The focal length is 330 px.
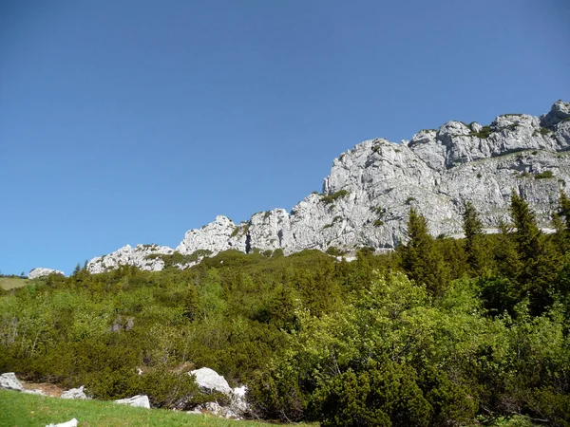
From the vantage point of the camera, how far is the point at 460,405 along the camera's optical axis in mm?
16234

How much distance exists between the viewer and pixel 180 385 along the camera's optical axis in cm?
2764

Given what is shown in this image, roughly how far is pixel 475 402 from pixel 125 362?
3509 cm

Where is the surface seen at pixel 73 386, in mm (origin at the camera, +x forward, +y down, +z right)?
(34938, 18121, -22093)

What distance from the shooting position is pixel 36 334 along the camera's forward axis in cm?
5244

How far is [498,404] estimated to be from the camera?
19.7 meters

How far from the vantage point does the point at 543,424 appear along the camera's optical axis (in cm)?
1684

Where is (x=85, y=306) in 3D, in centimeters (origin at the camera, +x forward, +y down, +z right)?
(6838, 1914, -4091)

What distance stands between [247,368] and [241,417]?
1253cm

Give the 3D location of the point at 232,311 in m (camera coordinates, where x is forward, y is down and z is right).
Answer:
(70.06, 20.61, -11.05)

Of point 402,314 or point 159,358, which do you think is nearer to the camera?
point 402,314

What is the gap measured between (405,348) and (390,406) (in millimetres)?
7042

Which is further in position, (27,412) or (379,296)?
(379,296)

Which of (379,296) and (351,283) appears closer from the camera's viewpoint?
(379,296)

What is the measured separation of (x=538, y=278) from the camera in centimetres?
3853

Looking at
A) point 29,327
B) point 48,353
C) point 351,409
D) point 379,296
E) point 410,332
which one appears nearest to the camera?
point 351,409

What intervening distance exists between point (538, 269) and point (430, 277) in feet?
44.3

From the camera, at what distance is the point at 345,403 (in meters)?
16.4

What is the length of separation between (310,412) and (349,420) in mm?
6970

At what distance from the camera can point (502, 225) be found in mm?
67188

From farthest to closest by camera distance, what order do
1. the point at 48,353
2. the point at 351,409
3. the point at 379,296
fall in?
the point at 48,353
the point at 379,296
the point at 351,409

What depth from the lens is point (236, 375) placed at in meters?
39.1

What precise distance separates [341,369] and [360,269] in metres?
49.0
